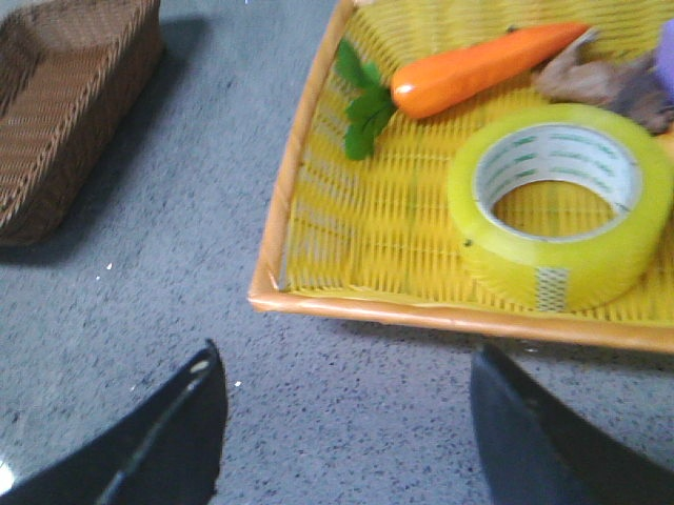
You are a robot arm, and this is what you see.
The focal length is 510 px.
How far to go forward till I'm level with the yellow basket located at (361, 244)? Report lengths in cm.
roughly 22.0 centimeters
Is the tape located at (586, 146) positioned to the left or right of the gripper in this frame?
right
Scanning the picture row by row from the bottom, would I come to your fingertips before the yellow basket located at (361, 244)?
yes
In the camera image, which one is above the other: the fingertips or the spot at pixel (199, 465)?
the fingertips
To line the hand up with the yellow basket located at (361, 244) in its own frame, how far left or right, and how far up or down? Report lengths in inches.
0.6 inches to the right; 2.0 inches down
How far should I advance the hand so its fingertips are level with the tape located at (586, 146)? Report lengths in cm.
roughly 19.3 centimeters
